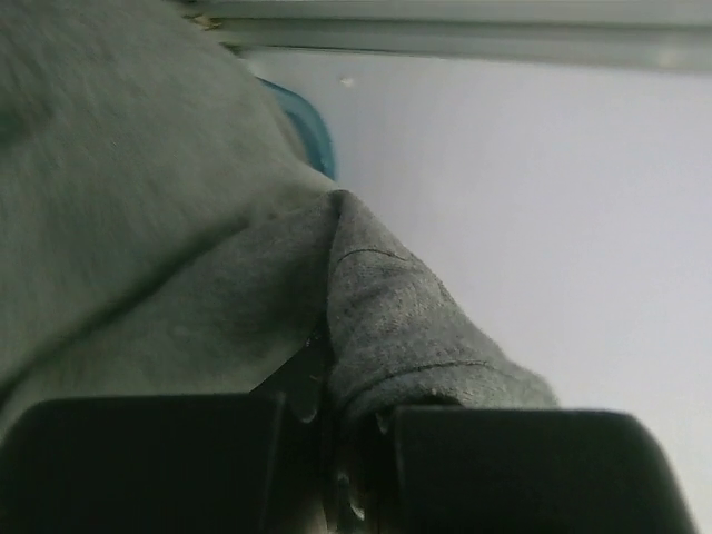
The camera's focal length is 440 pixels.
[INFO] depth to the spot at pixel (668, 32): 0.218 m
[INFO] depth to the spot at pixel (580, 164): 0.279 m
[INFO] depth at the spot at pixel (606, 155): 0.269 m
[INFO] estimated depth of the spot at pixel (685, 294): 0.273 m
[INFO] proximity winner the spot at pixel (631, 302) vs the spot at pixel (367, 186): the spot at pixel (631, 302)
